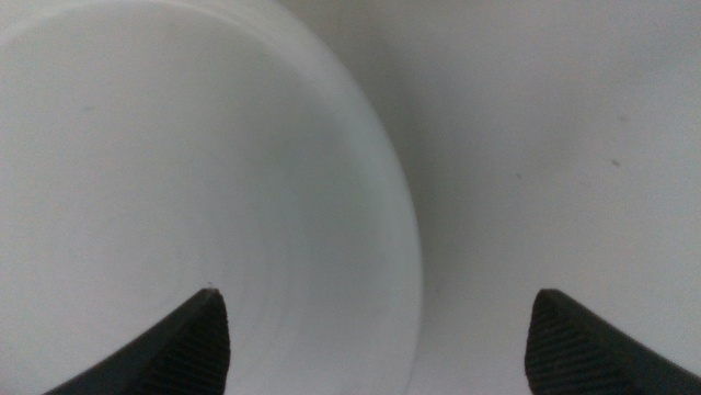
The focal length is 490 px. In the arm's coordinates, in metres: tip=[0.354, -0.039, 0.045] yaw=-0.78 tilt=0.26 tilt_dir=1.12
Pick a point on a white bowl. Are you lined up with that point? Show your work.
White bowl: at (187, 188)
Spot straight below the gripper: (379, 282)
Error right in the picture ≈ -0.064 m
Error up in the picture ≈ 0.031 m
Picture right, in the arm's axes = (cos(yaw), sin(yaw)) = (cos(-0.78), sin(-0.78)) = (0.711, -0.703)
Picture up, in the arm's axes = (-sin(yaw), cos(yaw)) = (0.703, 0.711)
Move = error right · picture right + error up · picture up = -0.064 · (0.711, -0.703) + 0.031 · (0.703, 0.711) = (-0.024, 0.067) m
Goal = tip + move = (0.354, -0.039) + (-0.024, 0.067) = (0.330, 0.028) m
Distance to move = √((-0.024)² + 0.067²) = 0.071 m
Lined up (within 0.02 m)? 0.071 ≥ 0.02, so no
